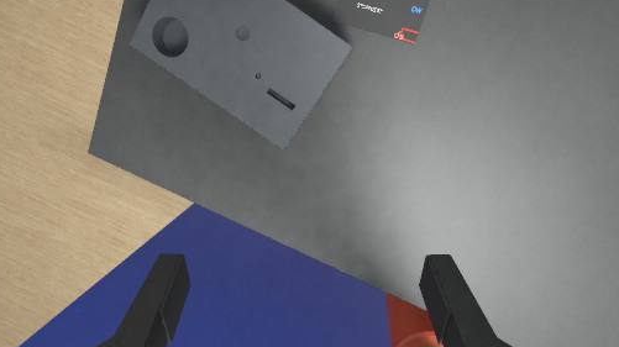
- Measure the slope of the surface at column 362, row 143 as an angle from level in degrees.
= 0
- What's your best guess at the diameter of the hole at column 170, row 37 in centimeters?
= 3.6
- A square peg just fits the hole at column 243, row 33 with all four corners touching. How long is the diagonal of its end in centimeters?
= 1.3
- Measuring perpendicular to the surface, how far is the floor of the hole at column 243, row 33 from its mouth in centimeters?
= 0.5
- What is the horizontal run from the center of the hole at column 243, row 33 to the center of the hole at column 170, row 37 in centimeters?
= 7.1
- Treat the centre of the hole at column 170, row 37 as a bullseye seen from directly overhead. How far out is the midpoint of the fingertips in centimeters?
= 18.5
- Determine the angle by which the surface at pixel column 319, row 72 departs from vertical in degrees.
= 90
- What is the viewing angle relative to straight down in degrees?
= 18
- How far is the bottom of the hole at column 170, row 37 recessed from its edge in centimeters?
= 2.0
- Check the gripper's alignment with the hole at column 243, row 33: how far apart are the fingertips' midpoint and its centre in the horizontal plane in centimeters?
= 13.0
